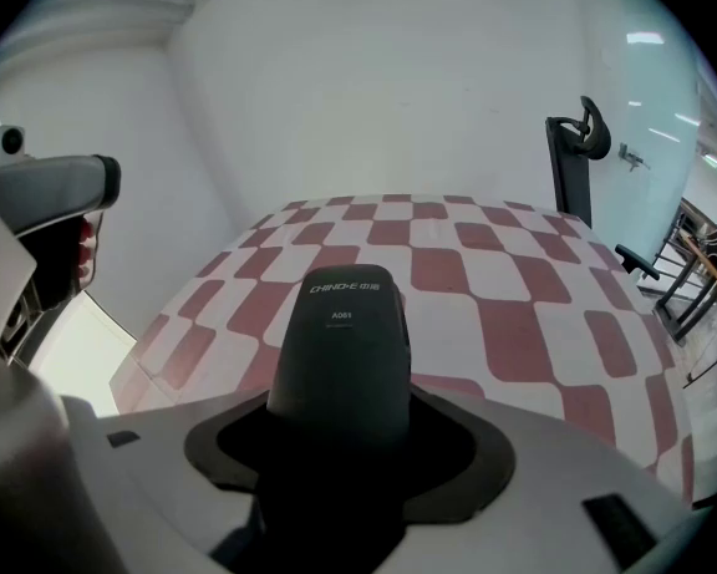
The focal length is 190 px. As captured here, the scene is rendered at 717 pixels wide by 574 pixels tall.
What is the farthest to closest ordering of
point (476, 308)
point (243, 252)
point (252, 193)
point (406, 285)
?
point (252, 193)
point (243, 252)
point (406, 285)
point (476, 308)

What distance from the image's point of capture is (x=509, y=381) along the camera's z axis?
0.118 meters

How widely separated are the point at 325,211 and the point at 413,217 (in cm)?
19.9

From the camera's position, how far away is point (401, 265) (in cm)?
23.2

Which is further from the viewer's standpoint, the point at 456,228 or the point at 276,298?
the point at 456,228

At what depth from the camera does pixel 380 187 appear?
91.0 centimetres

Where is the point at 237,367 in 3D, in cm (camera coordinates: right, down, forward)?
(-11.9, 8.0, 15.5)

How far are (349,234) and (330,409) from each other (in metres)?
0.279

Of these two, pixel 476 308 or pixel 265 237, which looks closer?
pixel 476 308

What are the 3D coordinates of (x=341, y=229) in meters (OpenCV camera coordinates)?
(-0.029, -0.102, 0.326)

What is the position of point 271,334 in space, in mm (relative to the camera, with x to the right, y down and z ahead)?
(-90, 50, 181)

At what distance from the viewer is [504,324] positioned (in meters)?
0.154

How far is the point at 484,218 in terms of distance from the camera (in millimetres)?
300

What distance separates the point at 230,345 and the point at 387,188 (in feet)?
3.190

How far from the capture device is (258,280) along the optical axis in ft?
0.825

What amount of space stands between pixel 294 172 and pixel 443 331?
1.112 meters

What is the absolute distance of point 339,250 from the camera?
276mm

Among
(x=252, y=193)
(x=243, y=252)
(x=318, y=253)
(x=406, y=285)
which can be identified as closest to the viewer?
(x=406, y=285)

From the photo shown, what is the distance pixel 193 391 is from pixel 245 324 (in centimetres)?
9.4

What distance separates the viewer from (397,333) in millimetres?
89

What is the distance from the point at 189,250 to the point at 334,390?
1.403m

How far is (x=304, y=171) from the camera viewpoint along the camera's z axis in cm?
91.2

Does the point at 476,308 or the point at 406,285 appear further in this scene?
the point at 406,285
